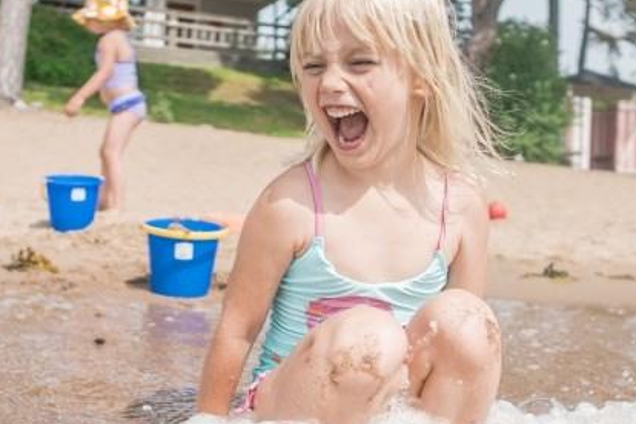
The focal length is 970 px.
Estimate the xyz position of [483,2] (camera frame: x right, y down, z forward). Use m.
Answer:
(3.30, -4.20, 19.31)

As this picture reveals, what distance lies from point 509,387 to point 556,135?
16.8 metres

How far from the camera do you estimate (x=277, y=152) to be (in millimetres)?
12437

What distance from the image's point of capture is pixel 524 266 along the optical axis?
6544mm

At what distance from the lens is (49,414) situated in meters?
2.88

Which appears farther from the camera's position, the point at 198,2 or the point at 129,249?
the point at 198,2

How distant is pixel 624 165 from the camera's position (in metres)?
24.3

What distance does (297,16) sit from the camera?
215cm

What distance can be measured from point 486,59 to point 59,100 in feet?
28.0

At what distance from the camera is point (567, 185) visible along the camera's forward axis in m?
12.6

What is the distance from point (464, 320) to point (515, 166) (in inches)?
485

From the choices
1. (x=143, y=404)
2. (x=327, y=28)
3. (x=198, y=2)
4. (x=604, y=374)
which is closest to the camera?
(x=327, y=28)

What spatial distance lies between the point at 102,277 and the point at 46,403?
222 centimetres

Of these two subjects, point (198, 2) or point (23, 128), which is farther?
point (198, 2)

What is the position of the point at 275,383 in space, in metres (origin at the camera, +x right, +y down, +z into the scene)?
(-0.09, 0.38, 2.13)

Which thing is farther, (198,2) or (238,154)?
(198,2)

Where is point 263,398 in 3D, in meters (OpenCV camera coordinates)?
(-0.12, 0.42, 2.20)

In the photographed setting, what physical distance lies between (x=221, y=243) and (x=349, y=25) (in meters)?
4.44

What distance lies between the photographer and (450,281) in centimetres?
244

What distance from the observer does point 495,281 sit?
601 cm

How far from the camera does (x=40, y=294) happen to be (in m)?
4.70

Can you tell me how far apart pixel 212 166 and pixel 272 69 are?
17.4 metres

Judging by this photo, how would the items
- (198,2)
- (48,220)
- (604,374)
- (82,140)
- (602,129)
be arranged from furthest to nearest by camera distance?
(198,2) > (602,129) > (82,140) > (48,220) > (604,374)
